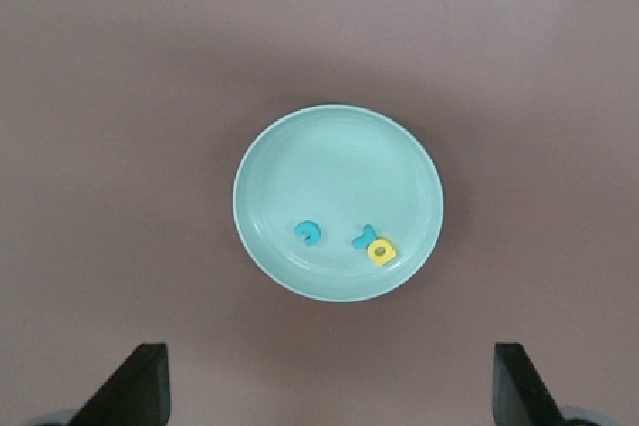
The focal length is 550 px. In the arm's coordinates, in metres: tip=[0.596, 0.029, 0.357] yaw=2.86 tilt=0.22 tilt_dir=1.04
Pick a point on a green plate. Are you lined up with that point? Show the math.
Green plate: pixel (335, 155)
Where the gripper would land: (377, 97)
Offset right in the image ≈ -0.040 m
Offset up in the image ≈ -0.055 m
Image right, in the arm's axes = (cos(yaw), sin(yaw)) = (cos(2.86), sin(2.86)) = (-0.961, 0.278)
Image up, in the arm's axes = (-sin(yaw), cos(yaw)) = (-0.278, -0.961)
Move = offset right × image right + offset up × image up = -0.040 × (-0.961, 0.278) + (-0.055) × (-0.278, -0.961) = (0.054, 0.042) m
New position = tip + move = (0.596, 0.029) + (0.054, 0.042) = (0.650, 0.071) m
Length of the move = √(0.054² + 0.042²) = 0.068 m
Lined up (within 0.02 m)? 0.068 ≥ 0.02, so no
